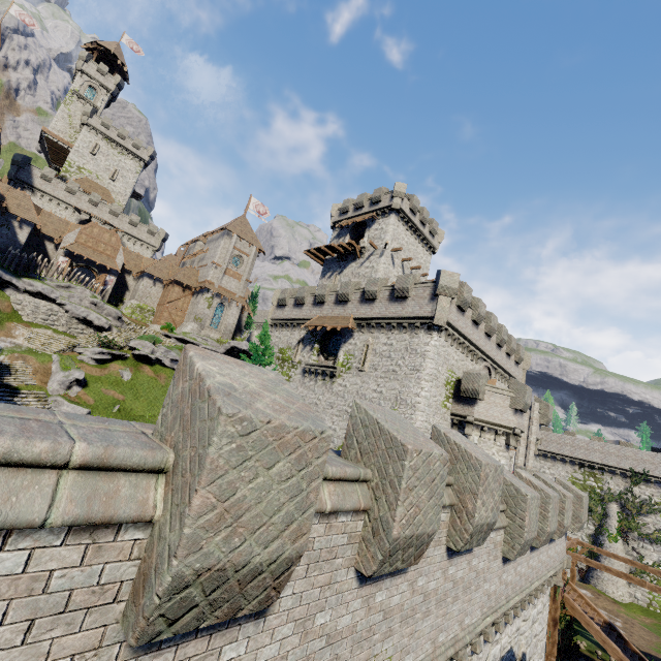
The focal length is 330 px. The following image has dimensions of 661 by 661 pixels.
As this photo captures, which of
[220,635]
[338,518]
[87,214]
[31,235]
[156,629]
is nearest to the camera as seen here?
[156,629]

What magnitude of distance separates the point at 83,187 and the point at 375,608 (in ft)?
232

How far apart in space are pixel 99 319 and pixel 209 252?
61.3ft

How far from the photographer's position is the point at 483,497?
666 cm

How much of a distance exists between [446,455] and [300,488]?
3.20m

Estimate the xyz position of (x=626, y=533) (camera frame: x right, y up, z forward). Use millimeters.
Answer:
(33910, -23258, 37875)

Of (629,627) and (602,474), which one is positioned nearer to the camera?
(629,627)

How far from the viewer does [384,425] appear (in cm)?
507

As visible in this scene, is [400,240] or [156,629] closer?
[156,629]

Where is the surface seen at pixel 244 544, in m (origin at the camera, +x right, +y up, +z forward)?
(-0.72, -1.80, 2.77)

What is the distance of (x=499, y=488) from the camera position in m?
7.32

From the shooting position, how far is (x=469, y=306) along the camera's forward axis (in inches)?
1018

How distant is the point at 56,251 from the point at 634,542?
75922 millimetres

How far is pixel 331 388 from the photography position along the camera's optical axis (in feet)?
91.3

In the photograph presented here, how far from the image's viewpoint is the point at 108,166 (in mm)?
58750

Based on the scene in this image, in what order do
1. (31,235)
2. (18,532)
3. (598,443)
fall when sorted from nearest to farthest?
(18,532) < (31,235) < (598,443)

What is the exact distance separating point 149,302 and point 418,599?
48381mm

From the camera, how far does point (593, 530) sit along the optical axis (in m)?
39.8

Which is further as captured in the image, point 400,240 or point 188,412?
point 400,240

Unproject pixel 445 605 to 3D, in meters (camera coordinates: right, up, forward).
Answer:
(2.33, -5.56, 6.68)

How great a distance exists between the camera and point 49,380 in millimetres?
24828

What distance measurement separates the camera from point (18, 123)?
79.3 metres

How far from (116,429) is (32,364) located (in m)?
29.9
